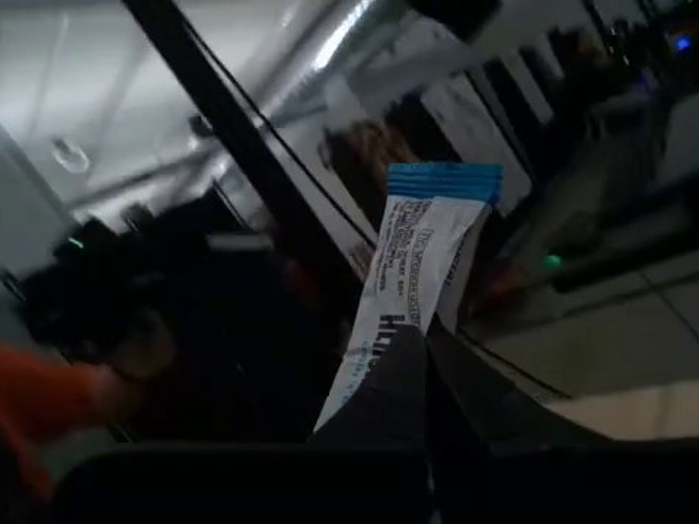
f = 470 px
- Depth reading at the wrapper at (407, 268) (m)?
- The wrapper at (407, 268) sits about 0.12 m away.
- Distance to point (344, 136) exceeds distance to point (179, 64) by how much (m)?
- Around 2.97 m, I think.
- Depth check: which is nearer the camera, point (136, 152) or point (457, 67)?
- That would be point (136, 152).
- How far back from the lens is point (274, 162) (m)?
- The depth is 0.51 m.
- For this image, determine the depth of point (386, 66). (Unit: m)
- It's 4.76 m away.
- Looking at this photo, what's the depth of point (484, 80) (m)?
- Its depth is about 4.86 m.
